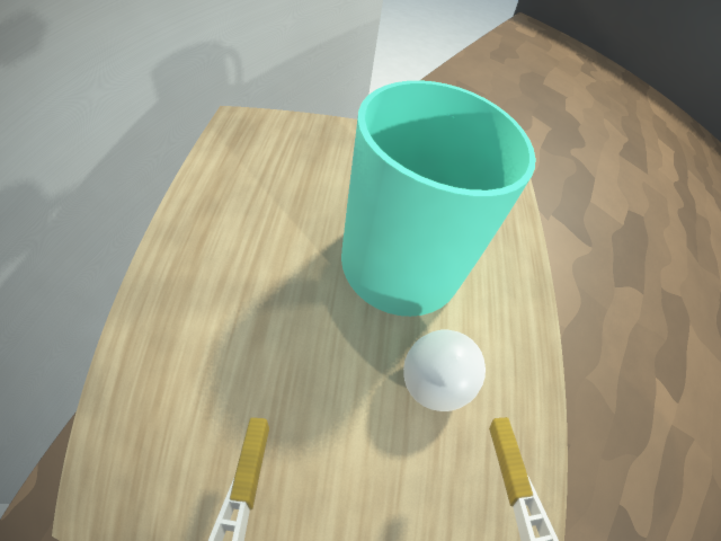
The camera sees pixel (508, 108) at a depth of 36.5 centimetres.
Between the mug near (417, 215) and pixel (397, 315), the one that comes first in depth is the mug near (417, 215).
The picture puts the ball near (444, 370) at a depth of 16.3 centimetres.
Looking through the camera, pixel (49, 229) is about 39.5 centimetres away.
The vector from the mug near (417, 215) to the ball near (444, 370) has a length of 7.2 centimetres.
